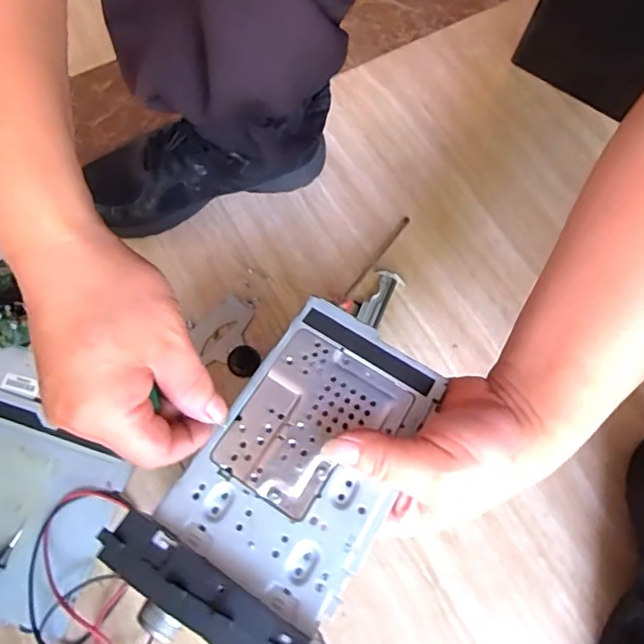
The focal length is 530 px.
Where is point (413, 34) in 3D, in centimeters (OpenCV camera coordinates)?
(11.5, -35.9, 63.8)

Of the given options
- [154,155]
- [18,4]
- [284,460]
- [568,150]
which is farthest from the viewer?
[568,150]

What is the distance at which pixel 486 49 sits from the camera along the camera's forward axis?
65.0 centimetres

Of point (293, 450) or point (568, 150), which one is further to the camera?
point (568, 150)

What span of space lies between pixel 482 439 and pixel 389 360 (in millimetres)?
74

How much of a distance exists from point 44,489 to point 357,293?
323 mm

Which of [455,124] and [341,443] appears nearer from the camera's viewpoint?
[341,443]

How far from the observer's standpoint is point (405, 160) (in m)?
0.58

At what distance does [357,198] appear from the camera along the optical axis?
56.1cm

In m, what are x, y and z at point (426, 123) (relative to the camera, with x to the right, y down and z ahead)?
(0.122, -0.232, 0.604)

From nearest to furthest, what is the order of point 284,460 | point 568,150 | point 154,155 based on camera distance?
point 284,460
point 154,155
point 568,150

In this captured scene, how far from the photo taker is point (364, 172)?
22.64 inches

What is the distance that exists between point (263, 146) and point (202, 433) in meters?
0.25

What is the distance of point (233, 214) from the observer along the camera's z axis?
0.54 metres

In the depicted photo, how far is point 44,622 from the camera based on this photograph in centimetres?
40.2

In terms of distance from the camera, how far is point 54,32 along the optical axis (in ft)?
0.78

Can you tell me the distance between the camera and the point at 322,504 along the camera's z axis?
280 mm

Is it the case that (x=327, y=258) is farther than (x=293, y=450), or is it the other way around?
(x=327, y=258)

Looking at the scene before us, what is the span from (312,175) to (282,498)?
14.47 inches

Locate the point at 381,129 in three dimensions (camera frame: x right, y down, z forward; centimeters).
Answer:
(6.8, -22.2, 59.4)

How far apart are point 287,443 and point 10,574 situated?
0.972ft

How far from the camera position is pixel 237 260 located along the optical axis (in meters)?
0.53

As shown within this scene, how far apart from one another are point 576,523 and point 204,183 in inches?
17.67
